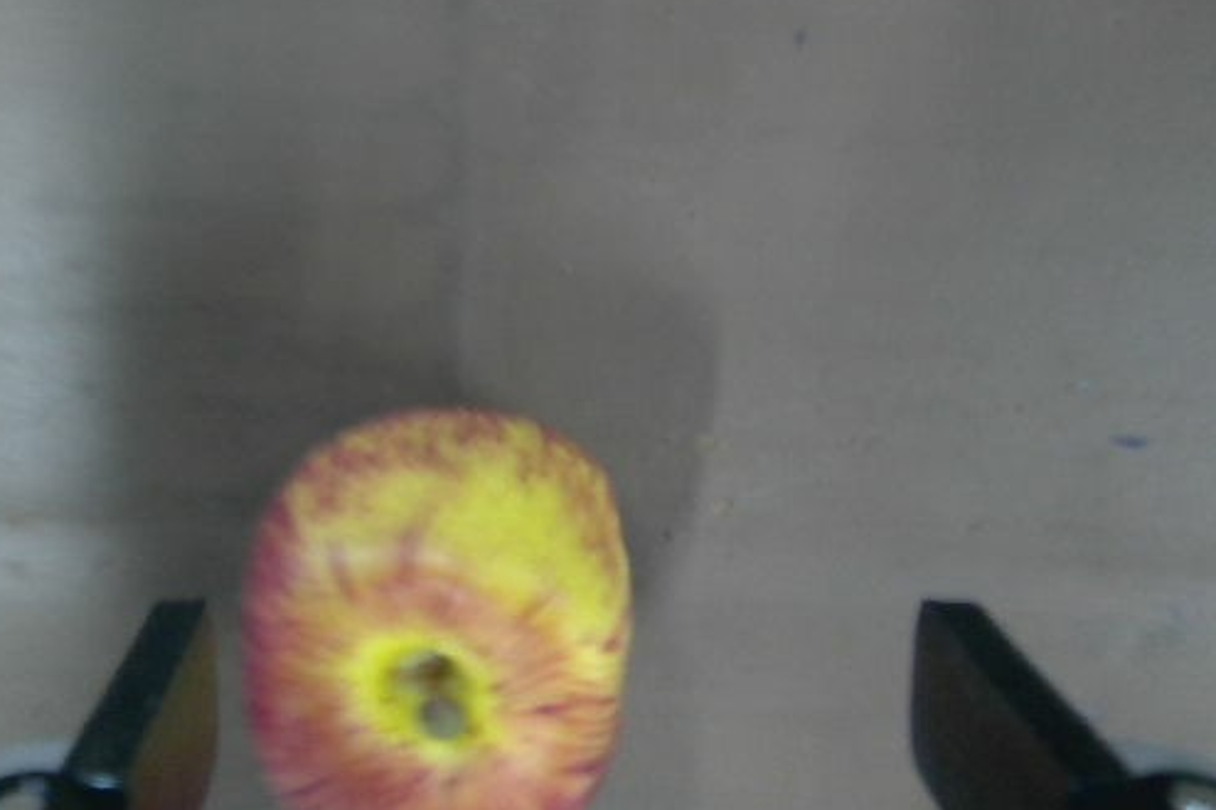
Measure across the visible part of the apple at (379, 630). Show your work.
True size ≈ 5.0 cm
Edge pixels: (244, 630), (628, 630)
Size in pixels = 628 - 244 = 384 px
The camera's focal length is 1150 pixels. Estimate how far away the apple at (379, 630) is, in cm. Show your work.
Distance from the camera = focal length * true size / size in pixels = 1150 * 5.0 / 384 = 15.0 cm
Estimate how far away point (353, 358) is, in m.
0.199
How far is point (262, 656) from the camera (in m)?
0.149
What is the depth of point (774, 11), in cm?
18.4
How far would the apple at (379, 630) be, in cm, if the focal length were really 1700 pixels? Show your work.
Distance from the camera = focal length * true size / size in pixels = 1700 * 5.0 / 384 = 22.1 cm
